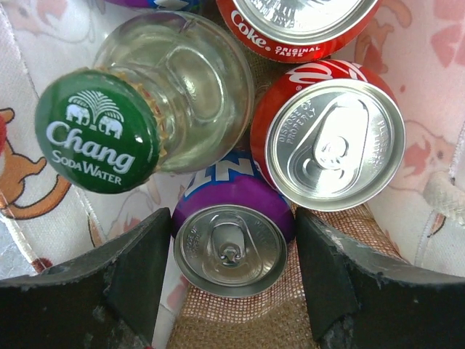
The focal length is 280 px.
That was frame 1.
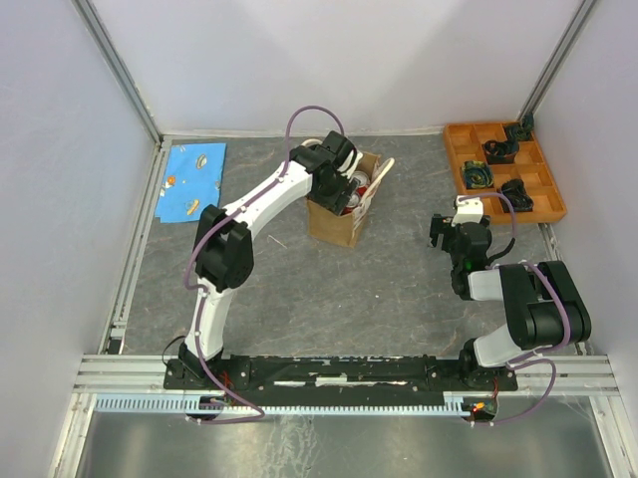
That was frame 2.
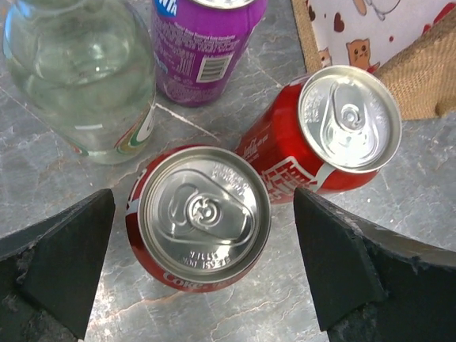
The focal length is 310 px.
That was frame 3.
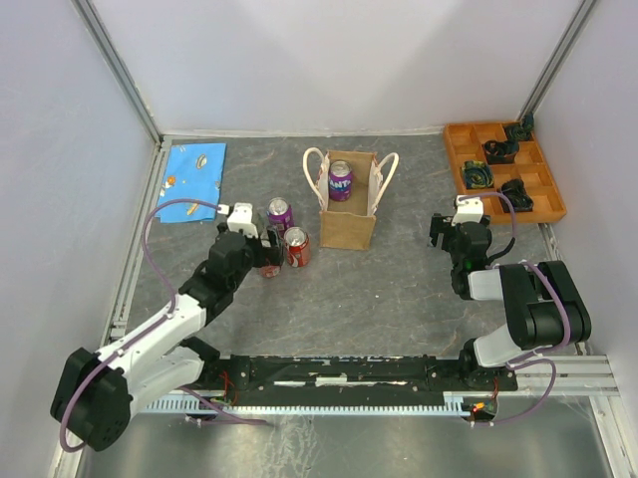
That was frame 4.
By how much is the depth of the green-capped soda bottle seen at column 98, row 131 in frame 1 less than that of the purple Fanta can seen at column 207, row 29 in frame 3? 8.2 cm
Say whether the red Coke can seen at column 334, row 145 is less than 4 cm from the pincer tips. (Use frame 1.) no
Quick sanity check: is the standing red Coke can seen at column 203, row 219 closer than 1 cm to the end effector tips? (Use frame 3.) no
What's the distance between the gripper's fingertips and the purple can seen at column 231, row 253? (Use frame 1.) about 2.9 cm
